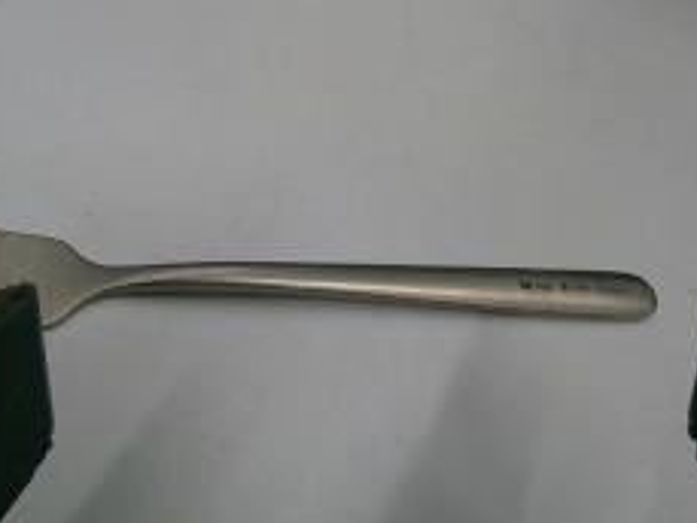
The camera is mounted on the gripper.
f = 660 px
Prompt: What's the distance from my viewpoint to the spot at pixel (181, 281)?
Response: Somewhere near 13.5 centimetres.

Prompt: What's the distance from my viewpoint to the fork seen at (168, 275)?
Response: Somewhere near 13.5 centimetres.

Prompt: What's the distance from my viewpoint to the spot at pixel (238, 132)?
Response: Somewhere near 16.9 centimetres.

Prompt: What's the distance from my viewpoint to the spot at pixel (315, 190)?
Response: Somewhere near 16.4 centimetres.

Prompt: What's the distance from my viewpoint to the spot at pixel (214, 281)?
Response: Somewhere near 13.6 centimetres.

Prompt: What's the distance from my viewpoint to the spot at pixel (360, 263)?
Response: Somewhere near 15.3 centimetres.

